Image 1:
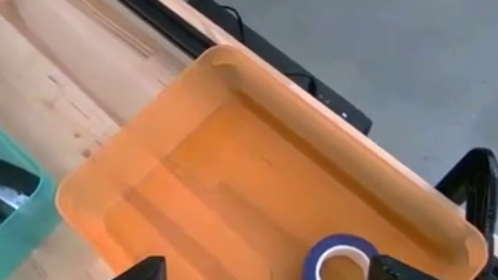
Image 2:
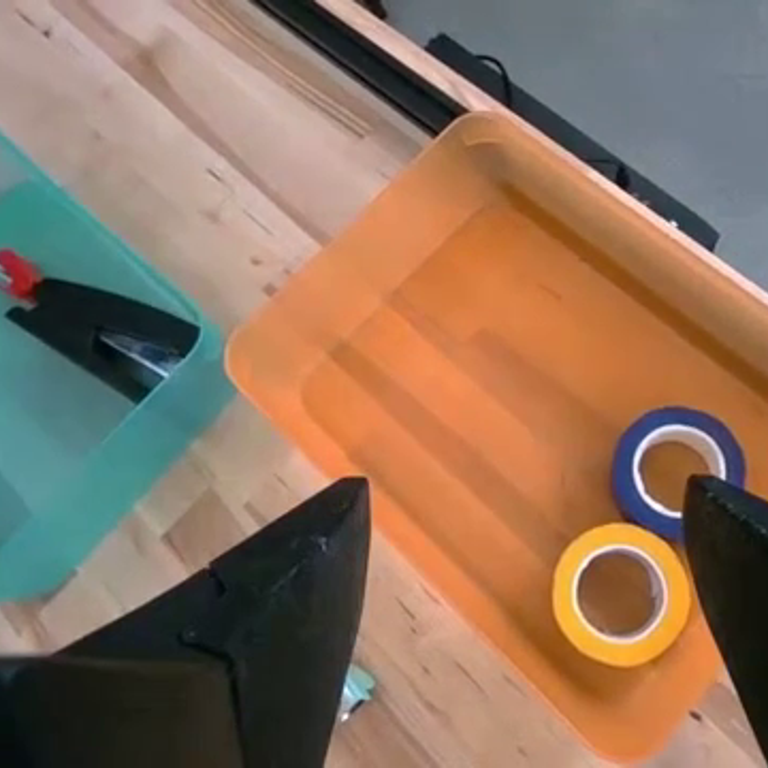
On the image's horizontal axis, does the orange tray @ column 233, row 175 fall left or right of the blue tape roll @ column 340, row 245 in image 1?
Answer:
left
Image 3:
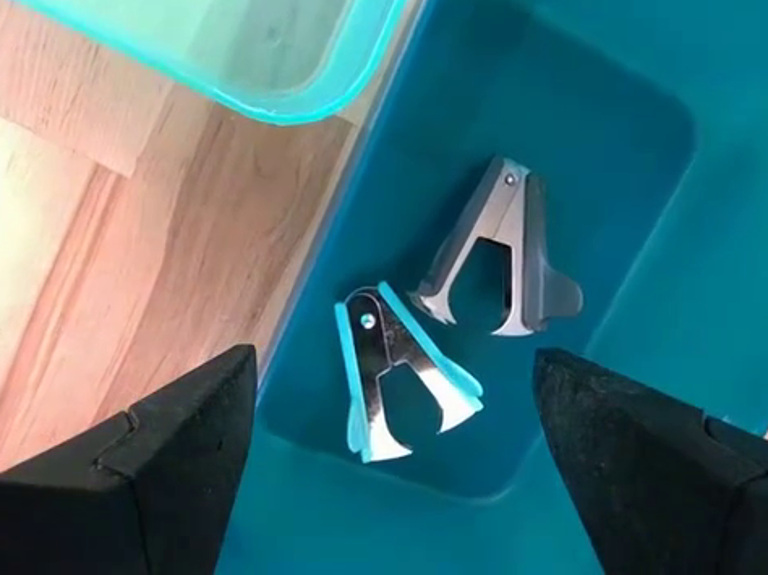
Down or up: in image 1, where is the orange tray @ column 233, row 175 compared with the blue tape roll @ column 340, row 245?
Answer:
up
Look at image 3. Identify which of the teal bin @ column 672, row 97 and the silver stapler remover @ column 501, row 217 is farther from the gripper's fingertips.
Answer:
teal bin
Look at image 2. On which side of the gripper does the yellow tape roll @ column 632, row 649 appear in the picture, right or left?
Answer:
right
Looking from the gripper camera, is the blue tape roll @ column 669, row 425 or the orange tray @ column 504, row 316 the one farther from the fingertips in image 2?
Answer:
orange tray
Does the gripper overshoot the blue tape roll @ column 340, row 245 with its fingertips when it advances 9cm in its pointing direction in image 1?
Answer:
Nope.
